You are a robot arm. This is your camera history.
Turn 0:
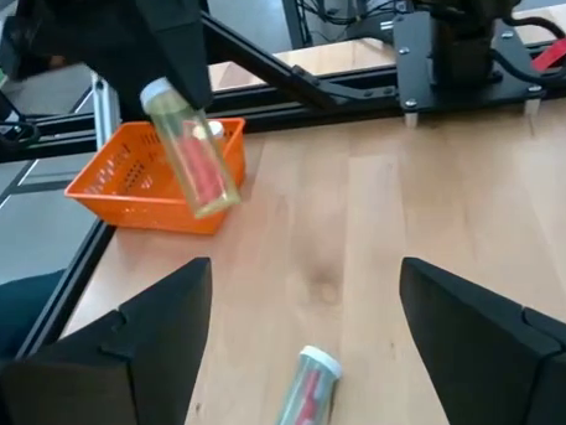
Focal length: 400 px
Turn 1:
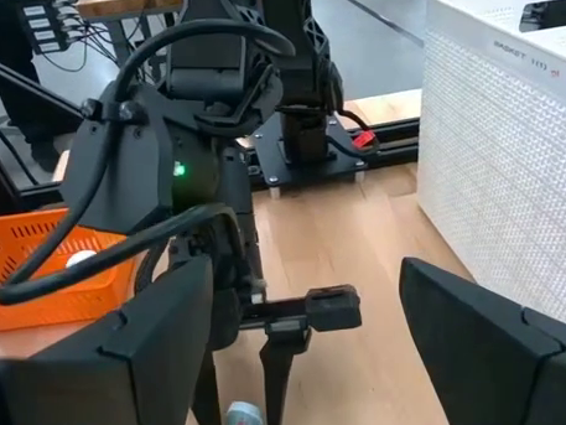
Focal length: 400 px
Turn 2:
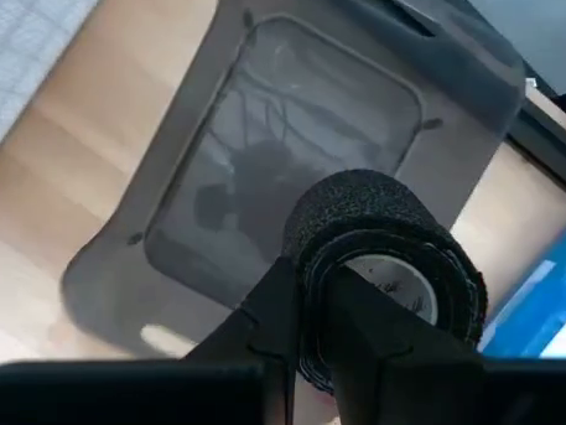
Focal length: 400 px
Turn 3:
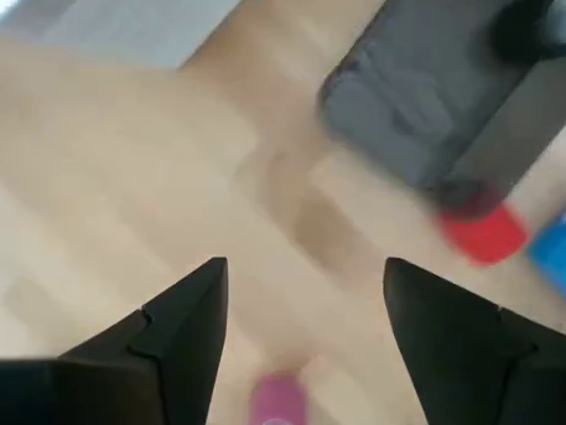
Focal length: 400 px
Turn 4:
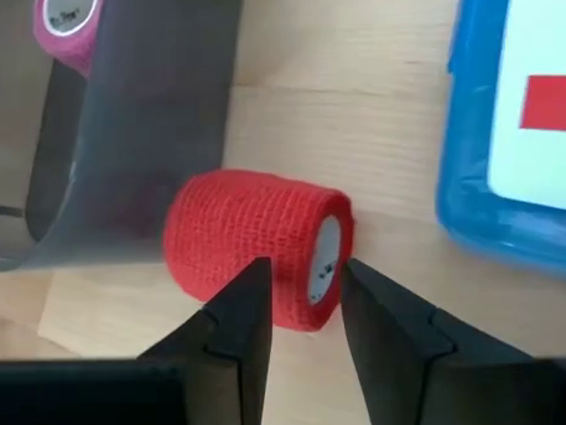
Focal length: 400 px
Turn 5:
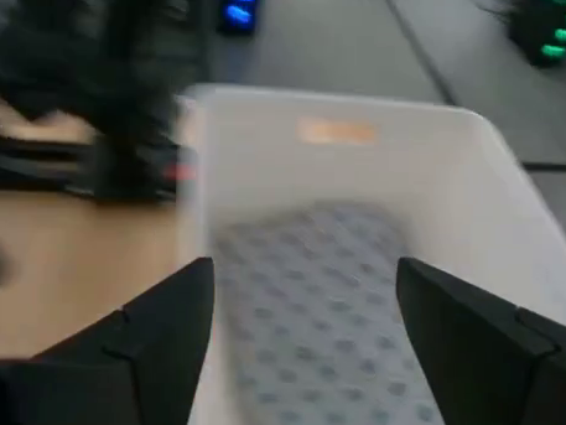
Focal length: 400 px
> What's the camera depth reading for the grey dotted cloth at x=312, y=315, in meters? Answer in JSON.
{"estimate_m": 0.405}
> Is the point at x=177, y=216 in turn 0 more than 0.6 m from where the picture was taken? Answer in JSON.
{"estimate": false}
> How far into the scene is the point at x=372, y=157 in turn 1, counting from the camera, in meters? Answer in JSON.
{"estimate_m": 0.498}
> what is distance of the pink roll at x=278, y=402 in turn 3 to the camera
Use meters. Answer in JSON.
{"estimate_m": 0.332}
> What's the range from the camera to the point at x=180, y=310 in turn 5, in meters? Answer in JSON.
{"estimate_m": 0.076}
